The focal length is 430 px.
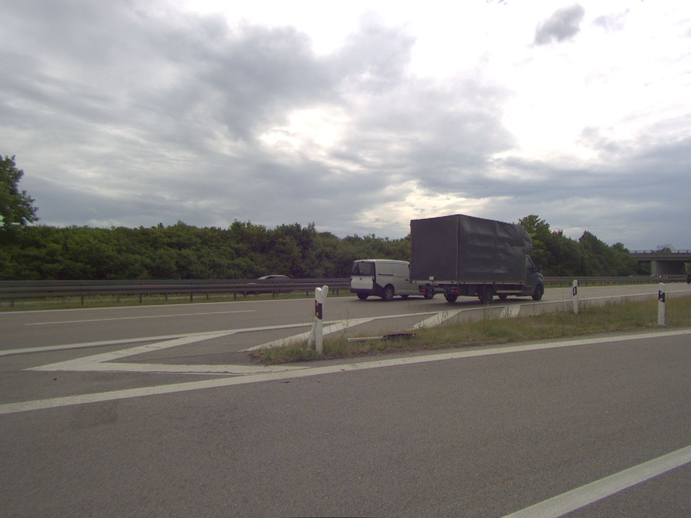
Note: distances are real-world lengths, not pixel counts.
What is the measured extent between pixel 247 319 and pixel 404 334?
4413mm

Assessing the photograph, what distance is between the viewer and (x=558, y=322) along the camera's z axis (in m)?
9.79

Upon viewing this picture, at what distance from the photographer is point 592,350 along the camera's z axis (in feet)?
24.4

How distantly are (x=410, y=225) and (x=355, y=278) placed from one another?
12.0 feet

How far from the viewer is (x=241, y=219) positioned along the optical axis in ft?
148

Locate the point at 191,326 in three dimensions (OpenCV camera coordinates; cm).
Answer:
(-346, 145, 945)

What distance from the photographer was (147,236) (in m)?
37.5

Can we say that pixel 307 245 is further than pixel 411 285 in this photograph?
Yes

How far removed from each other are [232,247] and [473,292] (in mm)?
27563

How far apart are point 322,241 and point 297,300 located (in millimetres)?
36987

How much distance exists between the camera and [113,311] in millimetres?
12224

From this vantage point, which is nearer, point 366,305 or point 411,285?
point 366,305

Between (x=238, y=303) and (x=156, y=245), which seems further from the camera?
(x=156, y=245)

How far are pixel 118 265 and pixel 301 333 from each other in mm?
28963

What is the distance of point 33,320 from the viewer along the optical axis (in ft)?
33.2

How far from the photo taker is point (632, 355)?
709 cm

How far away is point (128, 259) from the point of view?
3261cm

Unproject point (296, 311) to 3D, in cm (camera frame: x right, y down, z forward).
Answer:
(-145, 151, 1257)

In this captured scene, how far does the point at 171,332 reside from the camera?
27.8 ft

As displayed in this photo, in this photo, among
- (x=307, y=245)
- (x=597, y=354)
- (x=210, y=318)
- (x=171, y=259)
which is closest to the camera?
(x=597, y=354)

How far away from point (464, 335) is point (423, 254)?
22.5 ft

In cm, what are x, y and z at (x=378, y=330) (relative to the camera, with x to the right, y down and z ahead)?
(65, 139, 858)

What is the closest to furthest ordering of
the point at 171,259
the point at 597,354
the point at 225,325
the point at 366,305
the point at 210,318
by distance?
the point at 597,354 → the point at 225,325 → the point at 210,318 → the point at 366,305 → the point at 171,259
